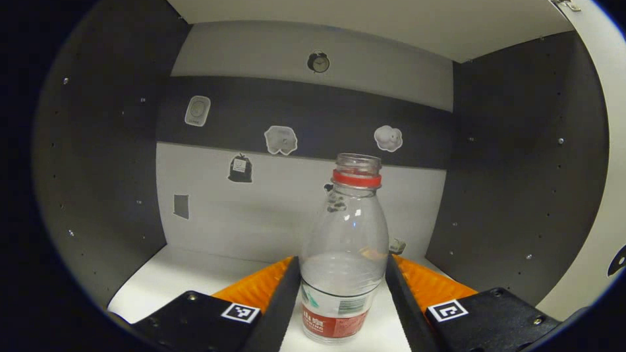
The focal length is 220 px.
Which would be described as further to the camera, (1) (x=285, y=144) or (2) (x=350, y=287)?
(1) (x=285, y=144)

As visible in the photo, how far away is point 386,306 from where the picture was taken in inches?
9.67

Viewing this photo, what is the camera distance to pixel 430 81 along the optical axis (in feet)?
0.92

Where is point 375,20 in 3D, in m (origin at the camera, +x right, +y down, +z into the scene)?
(0.072, -0.226, 0.191)

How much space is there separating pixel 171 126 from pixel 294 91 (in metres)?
0.22

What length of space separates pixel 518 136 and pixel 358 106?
0.781 feet

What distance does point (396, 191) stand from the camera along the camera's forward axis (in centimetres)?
34.4

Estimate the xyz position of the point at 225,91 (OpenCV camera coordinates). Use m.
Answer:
(-0.140, -0.142, 0.282)

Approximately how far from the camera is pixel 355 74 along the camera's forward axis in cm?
28.2

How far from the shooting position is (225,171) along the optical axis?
322mm

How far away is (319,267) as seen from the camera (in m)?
0.13

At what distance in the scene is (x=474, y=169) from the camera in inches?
9.70

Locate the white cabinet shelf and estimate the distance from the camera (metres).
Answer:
(187,279), 0.255 metres

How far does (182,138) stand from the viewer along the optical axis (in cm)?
30.2

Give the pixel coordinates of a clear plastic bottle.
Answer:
(345, 252)

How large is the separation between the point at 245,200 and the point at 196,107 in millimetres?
191

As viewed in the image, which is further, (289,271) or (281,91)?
(281,91)

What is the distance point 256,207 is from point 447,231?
1.085 feet
